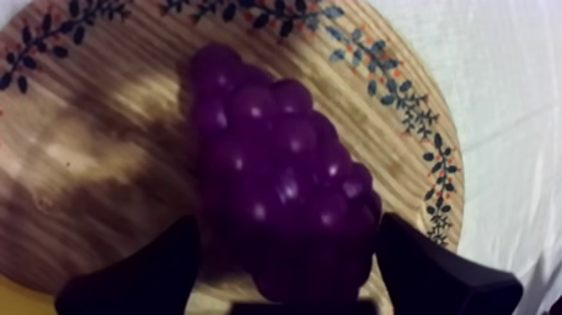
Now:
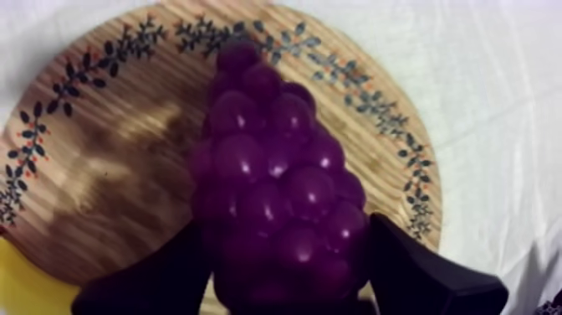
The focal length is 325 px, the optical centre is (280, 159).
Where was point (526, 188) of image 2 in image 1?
[542, 198]
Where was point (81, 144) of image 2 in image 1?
[38, 128]
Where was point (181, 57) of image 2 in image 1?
[164, 21]
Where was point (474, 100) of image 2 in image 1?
[504, 100]
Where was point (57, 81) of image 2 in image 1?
[11, 50]
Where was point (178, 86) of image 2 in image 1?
[158, 58]
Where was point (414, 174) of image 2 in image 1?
[438, 181]
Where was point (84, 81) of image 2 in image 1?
[42, 50]
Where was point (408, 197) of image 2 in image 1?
[428, 207]
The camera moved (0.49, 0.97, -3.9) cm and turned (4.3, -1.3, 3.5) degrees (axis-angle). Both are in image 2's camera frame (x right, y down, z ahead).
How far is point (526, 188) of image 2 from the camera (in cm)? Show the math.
In image 1: (542, 198)
Lens distortion: too large to triangulate
Depth by eye ≈ 27.2 cm
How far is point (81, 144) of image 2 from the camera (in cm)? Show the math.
In image 1: (38, 128)
Lens distortion: too large to triangulate
Depth by eye ≈ 15.9 cm
